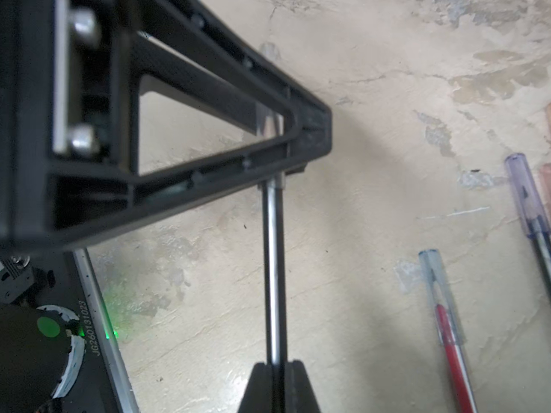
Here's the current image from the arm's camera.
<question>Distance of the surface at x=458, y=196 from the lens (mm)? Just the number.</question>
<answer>176</answer>
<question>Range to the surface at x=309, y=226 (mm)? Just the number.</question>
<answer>196</answer>
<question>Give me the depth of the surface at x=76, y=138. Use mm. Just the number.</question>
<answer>62</answer>
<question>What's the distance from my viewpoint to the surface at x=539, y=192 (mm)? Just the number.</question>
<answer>163</answer>
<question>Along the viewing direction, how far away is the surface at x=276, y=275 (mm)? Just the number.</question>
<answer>99</answer>
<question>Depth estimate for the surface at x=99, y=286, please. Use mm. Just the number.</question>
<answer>225</answer>
